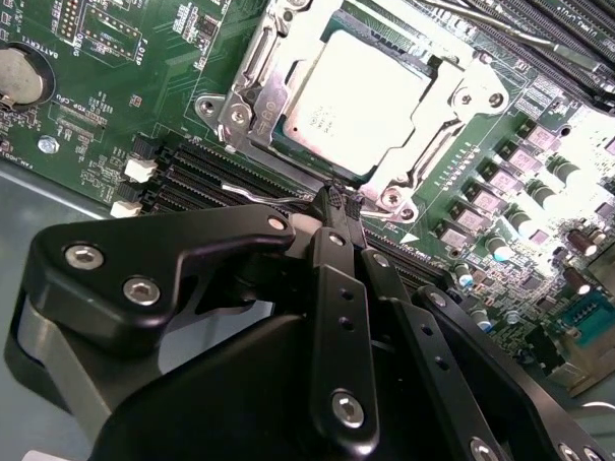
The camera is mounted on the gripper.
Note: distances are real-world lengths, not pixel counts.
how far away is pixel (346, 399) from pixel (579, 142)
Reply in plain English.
roughly 15.1 centimeters
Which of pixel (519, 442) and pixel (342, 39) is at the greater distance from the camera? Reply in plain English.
Pixel (342, 39) sits farther back.
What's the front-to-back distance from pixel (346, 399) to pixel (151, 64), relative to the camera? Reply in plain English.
8.1 centimeters behind.
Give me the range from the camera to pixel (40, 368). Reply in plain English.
Roughly 7.6 centimeters.
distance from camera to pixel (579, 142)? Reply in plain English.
Pixel (579, 142) sits about 15.9 centimeters away.
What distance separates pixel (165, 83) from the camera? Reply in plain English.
I'd estimate 15.0 centimeters.
